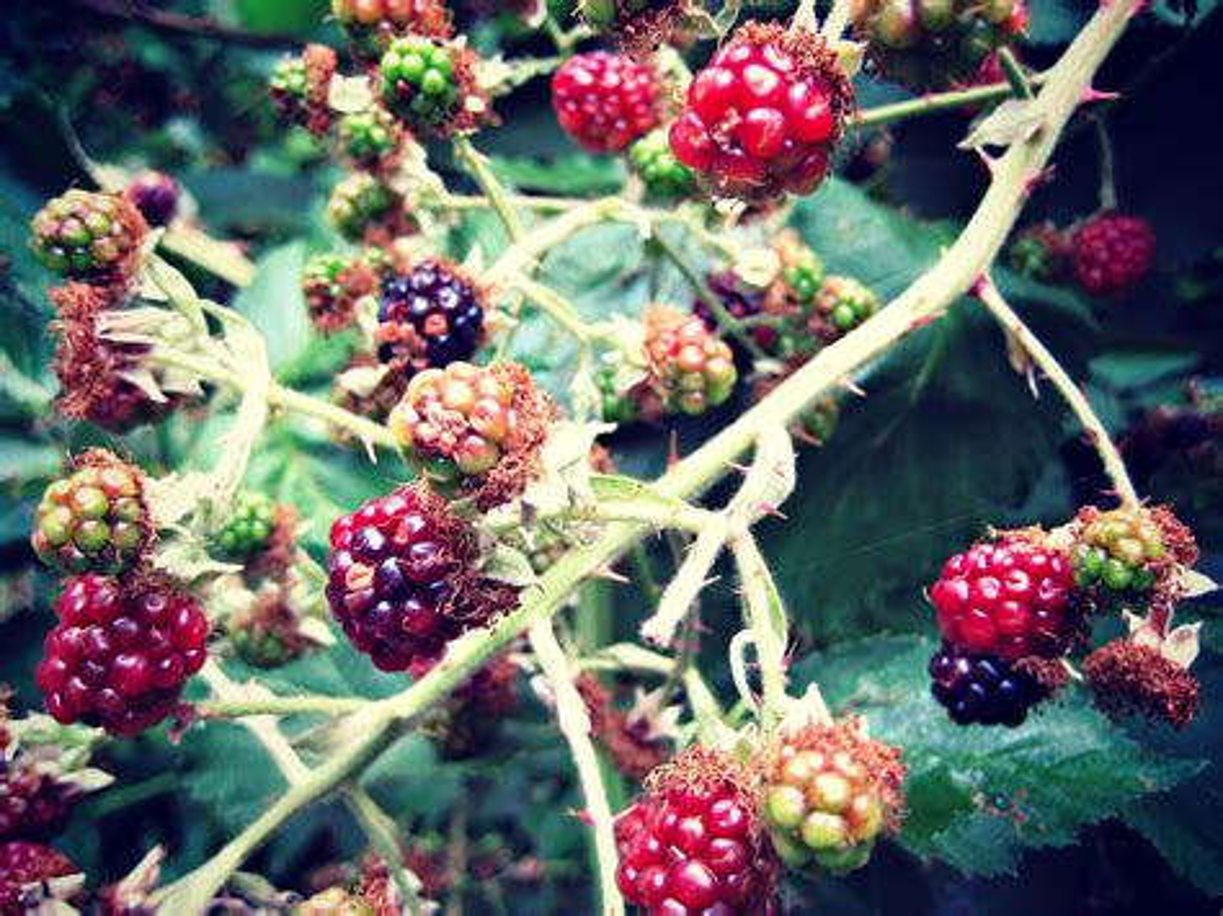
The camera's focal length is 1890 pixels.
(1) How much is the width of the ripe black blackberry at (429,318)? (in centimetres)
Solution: Around 1.4 centimetres, I'd say.
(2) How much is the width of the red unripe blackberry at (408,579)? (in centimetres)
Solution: Around 1.7 centimetres, I'd say.
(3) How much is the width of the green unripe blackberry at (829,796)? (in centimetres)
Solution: Around 1.3 centimetres, I'd say.
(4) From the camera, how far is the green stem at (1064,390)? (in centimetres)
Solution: I'd estimate 21.2 centimetres.
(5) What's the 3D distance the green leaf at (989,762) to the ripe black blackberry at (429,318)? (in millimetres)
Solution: Close to 93 millimetres.
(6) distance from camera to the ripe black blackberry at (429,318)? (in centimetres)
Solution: 22.8 centimetres, roughly.
